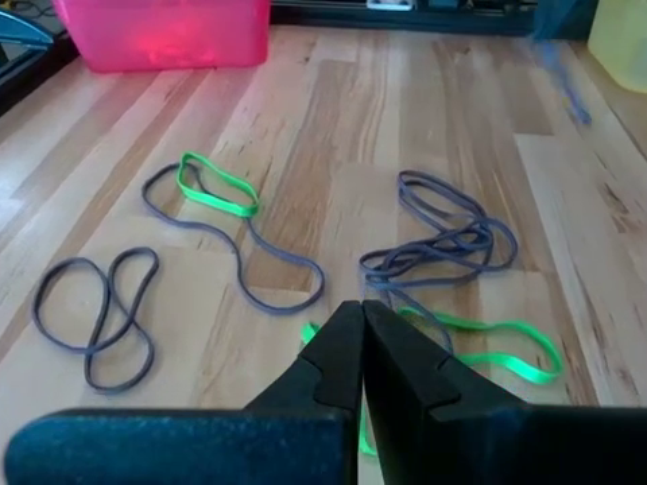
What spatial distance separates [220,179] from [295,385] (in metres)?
0.247

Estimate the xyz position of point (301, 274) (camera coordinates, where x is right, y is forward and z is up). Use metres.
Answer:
(-0.012, 0.235, -0.017)

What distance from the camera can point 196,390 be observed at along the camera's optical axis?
0.188 metres

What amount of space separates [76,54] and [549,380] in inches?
19.00

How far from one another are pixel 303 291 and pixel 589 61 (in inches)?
15.71

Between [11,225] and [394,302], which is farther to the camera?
[11,225]

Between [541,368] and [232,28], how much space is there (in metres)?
0.361

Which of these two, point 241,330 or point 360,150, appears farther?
point 360,150

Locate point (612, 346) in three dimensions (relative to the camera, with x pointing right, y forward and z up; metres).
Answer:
(0.136, 0.203, -0.049)

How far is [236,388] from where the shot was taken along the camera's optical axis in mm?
188

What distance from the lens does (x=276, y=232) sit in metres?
0.257

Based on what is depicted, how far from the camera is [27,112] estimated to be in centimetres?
35.6

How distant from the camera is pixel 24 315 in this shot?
0.214m

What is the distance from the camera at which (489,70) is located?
0.413 metres

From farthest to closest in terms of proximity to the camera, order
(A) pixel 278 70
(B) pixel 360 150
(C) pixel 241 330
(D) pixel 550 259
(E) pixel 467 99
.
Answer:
1. (A) pixel 278 70
2. (E) pixel 467 99
3. (B) pixel 360 150
4. (D) pixel 550 259
5. (C) pixel 241 330

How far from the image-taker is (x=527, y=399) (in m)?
0.185

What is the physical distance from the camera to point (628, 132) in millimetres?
338
